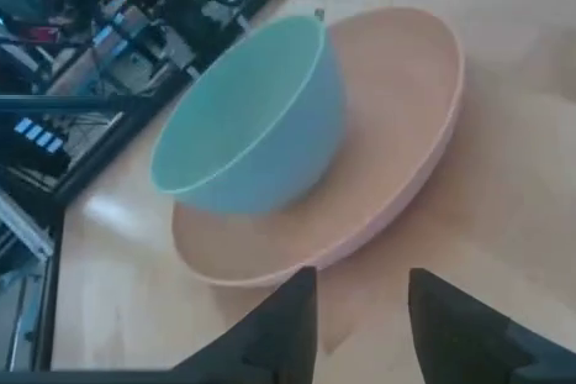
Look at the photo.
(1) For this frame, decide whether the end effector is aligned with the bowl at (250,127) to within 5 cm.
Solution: no
